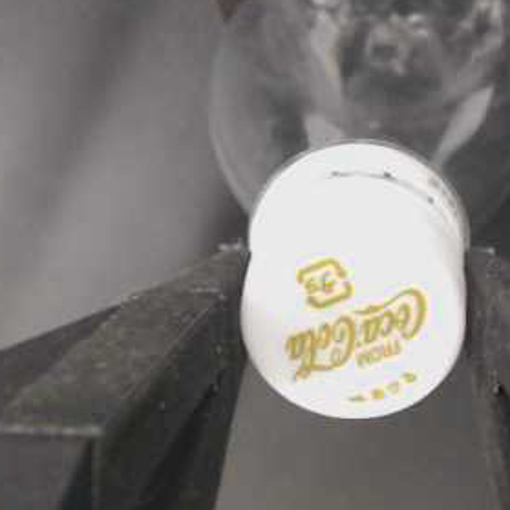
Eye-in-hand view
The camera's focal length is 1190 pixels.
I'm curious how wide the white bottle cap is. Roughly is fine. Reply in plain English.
3 cm wide.
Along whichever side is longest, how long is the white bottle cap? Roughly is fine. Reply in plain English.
My estimate is 4 cm.
